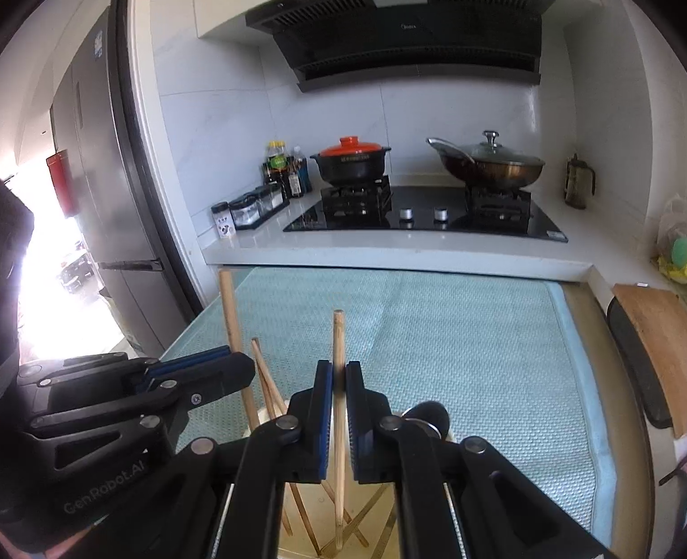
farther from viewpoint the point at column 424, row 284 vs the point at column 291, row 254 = point at column 291, row 254
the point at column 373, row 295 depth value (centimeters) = 53.4
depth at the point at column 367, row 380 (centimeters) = 37.3
